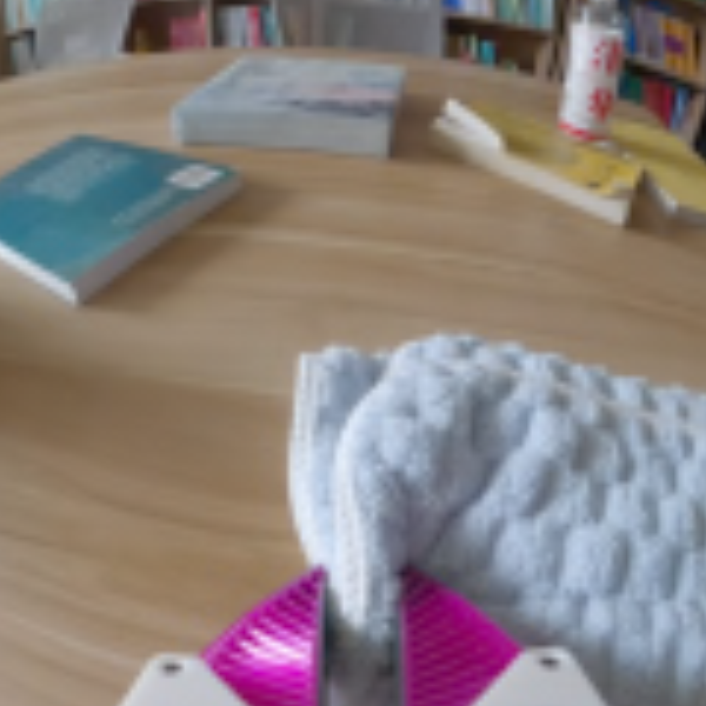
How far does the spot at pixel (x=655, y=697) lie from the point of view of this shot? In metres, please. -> 0.121 m.
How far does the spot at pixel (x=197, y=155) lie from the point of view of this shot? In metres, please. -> 0.455 m.
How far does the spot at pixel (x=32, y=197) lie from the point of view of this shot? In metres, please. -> 0.368 m.
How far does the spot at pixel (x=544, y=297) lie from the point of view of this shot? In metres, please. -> 0.330 m.
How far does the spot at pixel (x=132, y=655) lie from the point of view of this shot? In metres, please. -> 0.161 m.
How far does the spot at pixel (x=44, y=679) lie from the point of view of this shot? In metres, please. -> 0.146 m.
